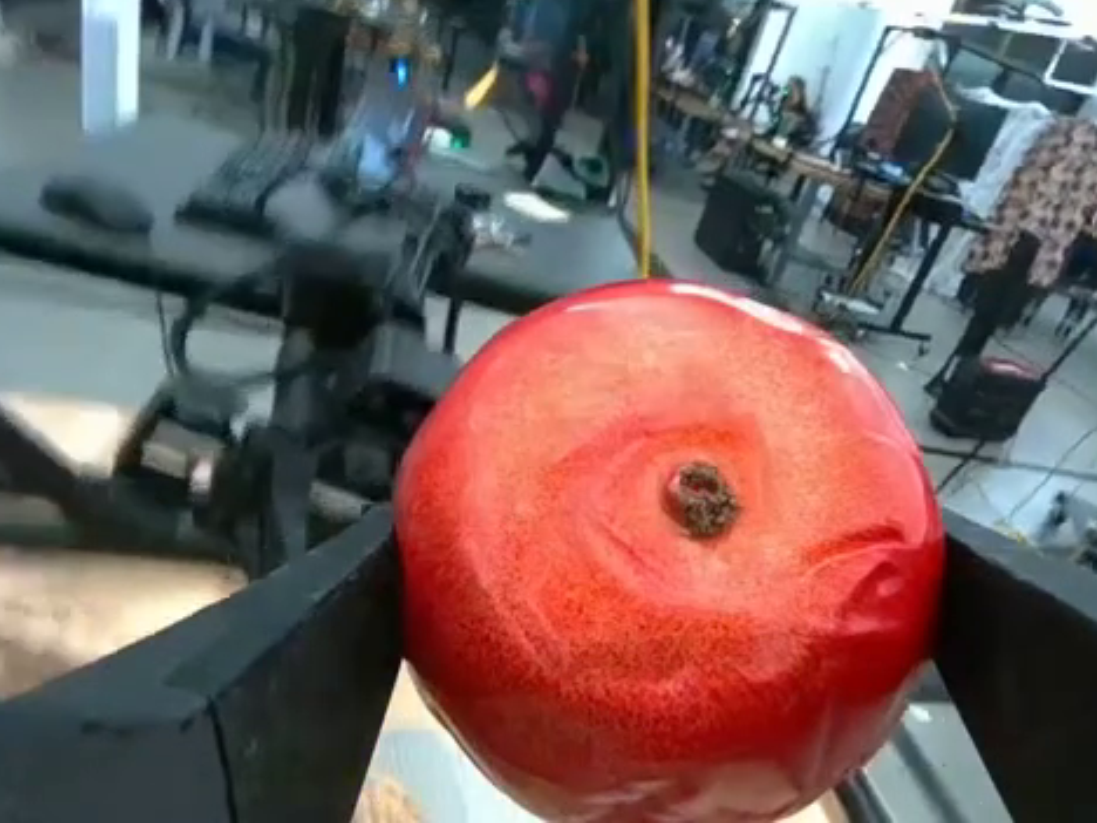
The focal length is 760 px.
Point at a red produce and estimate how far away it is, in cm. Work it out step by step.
Pixel: (669, 531)
Edge pixels: (401, 552), (941, 552)
Size in pixels = 941 - 401 = 540 px
True size ≈ 6.5 cm
Depth = focal length * true size / size in pixels = 760 * 6.5 / 540 = 9.1 cm
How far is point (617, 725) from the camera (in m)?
0.080
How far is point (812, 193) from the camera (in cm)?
522.7
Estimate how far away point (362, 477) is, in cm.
37.1
